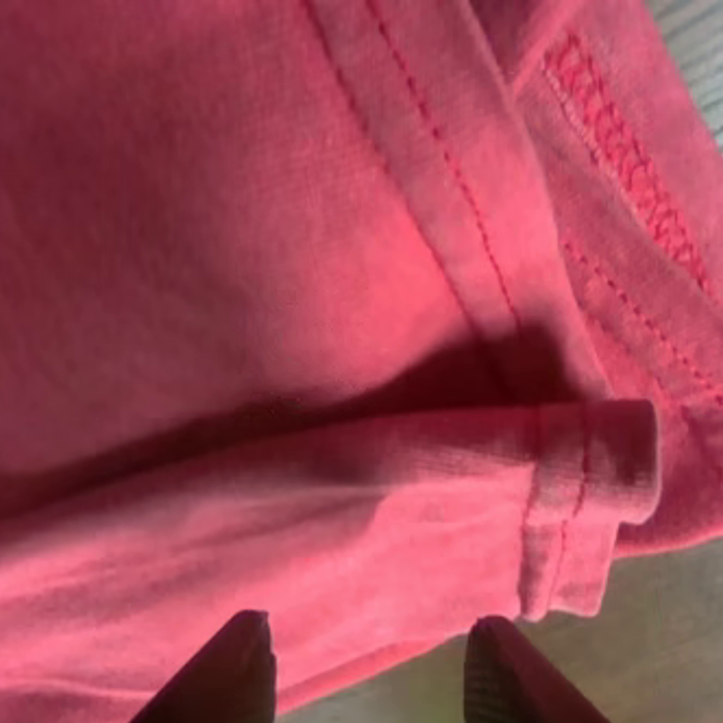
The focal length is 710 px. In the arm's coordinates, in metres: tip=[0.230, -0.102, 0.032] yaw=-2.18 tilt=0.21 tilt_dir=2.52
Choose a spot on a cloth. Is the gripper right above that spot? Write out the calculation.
Cloth: at (223, 305)
Where the gripper would land: (368, 505)
Gap right in the picture ≈ -0.021 m
Gap up in the picture ≈ 0.033 m
Picture right, in the arm's axes = (cos(yaw), sin(yaw)) = (cos(-2.18), sin(-2.18)) = (-0.572, -0.820)
Picture up, in the arm's axes = (-sin(yaw), cos(yaw)) = (0.820, -0.572)
Move = gap right × picture right + gap up × picture up = -0.021 × (-0.572, -0.820) + 0.033 × (0.820, -0.572) = (0.039, -0.002) m
New position = tip + move = (0.230, -0.102) + (0.039, -0.002) = (0.269, -0.104) m
Distance to move = √(0.039² + (-0.002)²) = 0.039 m
Lined up (within 0.02 m)? 0.039 ≥ 0.02, so no
